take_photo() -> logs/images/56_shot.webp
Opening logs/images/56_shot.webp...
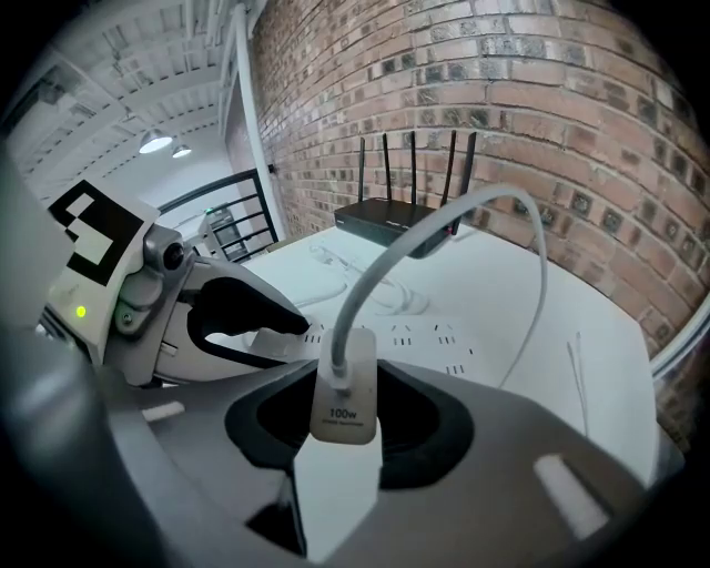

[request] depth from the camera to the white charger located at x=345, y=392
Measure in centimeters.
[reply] From the viewpoint of this photo, the white charger located at x=345, y=392 is 8.6 cm away.
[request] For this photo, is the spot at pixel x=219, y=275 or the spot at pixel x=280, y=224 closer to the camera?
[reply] Of the spot at pixel x=219, y=275 and the spot at pixel x=280, y=224, the lower depth value goes to the spot at pixel x=219, y=275.
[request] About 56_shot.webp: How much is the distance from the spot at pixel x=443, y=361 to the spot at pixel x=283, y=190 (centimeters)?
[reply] A straight line from the spot at pixel x=443, y=361 to the spot at pixel x=283, y=190 would be 163.1 cm long.
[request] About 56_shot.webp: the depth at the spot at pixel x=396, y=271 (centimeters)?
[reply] Looking through the camera, the spot at pixel x=396, y=271 is about 26.9 cm away.
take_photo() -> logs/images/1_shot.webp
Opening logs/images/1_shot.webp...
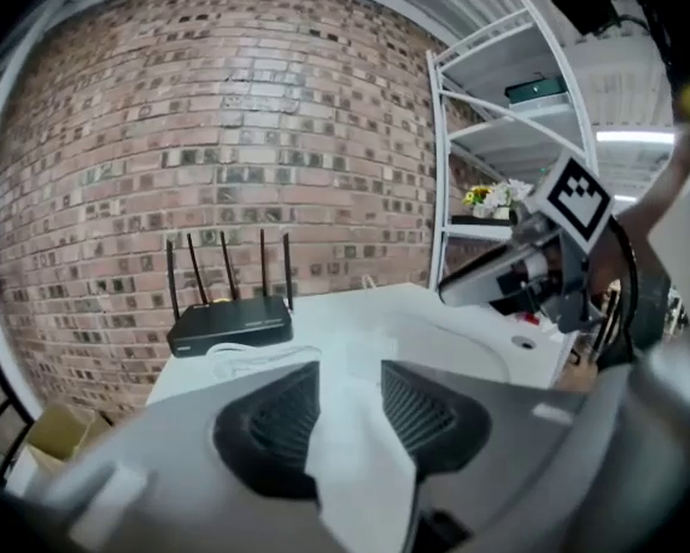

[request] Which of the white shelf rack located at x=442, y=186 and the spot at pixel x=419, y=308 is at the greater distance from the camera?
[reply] Checking the white shelf rack located at x=442, y=186 against the spot at pixel x=419, y=308, the farther from the camera turns out to be the white shelf rack located at x=442, y=186.
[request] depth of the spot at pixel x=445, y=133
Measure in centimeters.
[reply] The camera sees the spot at pixel x=445, y=133 at a depth of 61.7 cm.
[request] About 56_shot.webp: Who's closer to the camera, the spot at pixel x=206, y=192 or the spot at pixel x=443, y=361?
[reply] Of the spot at pixel x=206, y=192 and the spot at pixel x=443, y=361, the one in front from the camera's view is the spot at pixel x=443, y=361.
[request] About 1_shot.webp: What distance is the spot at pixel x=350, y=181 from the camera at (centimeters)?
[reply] Looking through the camera, the spot at pixel x=350, y=181 is about 57.1 cm away.
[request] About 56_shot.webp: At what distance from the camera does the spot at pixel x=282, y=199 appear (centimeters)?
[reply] Along the camera's viewing axis, the spot at pixel x=282, y=199 is 144.3 cm out.
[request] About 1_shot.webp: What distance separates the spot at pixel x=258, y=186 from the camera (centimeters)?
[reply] The distance between the camera and the spot at pixel x=258, y=186 comes out to 46.3 cm.
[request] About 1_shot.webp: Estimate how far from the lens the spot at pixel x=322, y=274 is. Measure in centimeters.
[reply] The distance between the camera and the spot at pixel x=322, y=274 comes out to 60.9 cm.
